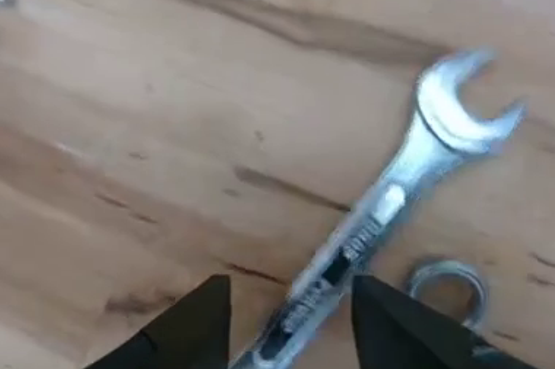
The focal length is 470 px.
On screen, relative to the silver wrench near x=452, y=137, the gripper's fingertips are lower.
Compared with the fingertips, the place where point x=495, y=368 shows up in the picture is lower.
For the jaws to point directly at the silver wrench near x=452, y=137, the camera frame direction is up.
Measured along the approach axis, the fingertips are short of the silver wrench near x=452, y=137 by 1.5 centimeters.
